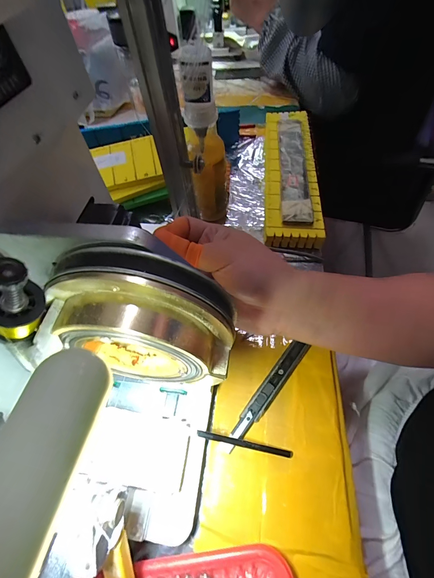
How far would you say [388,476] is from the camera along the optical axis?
0.973ft

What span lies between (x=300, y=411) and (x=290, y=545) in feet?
0.34

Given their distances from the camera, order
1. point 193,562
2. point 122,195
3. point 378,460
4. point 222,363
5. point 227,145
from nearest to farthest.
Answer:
point 222,363
point 193,562
point 378,460
point 122,195
point 227,145

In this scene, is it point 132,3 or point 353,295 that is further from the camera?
point 353,295

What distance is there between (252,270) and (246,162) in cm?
39.8

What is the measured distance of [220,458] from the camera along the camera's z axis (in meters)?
0.27

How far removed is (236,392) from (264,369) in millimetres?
40

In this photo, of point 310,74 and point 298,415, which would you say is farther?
point 310,74

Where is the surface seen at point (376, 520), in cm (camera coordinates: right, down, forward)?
(15.8, 23.0, 27.8)

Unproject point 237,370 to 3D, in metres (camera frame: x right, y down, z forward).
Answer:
(0.023, 0.092, 0.314)

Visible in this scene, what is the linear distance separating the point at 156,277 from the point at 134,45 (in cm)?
19.0

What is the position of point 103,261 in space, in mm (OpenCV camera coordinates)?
(-57, -14, 142)

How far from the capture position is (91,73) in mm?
565

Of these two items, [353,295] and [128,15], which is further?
[353,295]

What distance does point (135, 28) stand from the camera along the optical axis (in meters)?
0.20

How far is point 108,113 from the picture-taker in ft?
2.09

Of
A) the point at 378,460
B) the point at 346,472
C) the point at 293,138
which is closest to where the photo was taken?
the point at 346,472

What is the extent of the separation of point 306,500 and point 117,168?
0.48 metres

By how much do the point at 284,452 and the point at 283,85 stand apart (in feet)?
2.36

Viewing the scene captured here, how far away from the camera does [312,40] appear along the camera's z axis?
55.1cm

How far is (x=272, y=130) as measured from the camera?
544 millimetres

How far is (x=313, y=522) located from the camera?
0.767 ft

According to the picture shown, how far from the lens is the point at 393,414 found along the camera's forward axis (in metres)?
0.35
